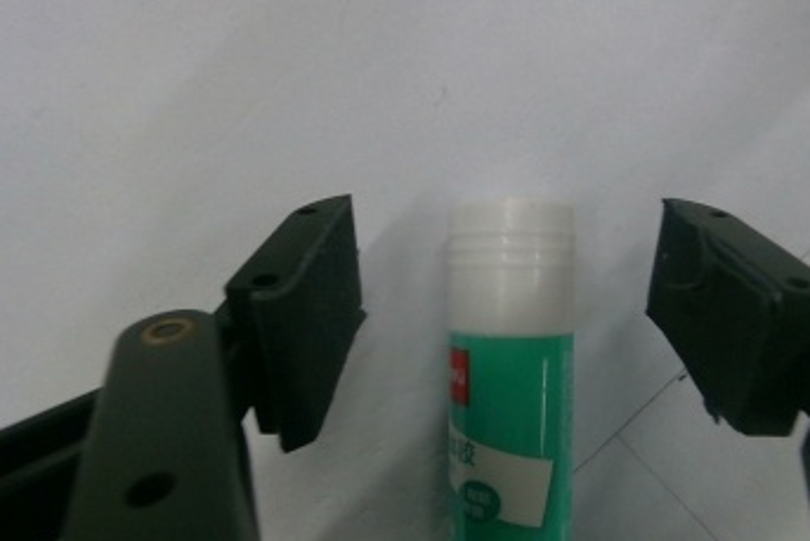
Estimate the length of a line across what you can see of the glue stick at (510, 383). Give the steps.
Physical span: about 2.3 cm
Edges: (449, 383), (572, 383)
Apparent span = 572 - 449 = 123 px
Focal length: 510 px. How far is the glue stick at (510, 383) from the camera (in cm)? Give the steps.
Distance from the camera = focal length * physical span / apparent span = 510 * 2.3 / 123 = 9.5 cm
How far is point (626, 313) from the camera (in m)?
0.116
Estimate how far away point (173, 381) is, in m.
0.062
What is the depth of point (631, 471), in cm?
11.6
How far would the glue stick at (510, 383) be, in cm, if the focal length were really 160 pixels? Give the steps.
Distance from the camera = focal length * physical span / apparent span = 160 * 2.3 / 123 = 3.0 cm
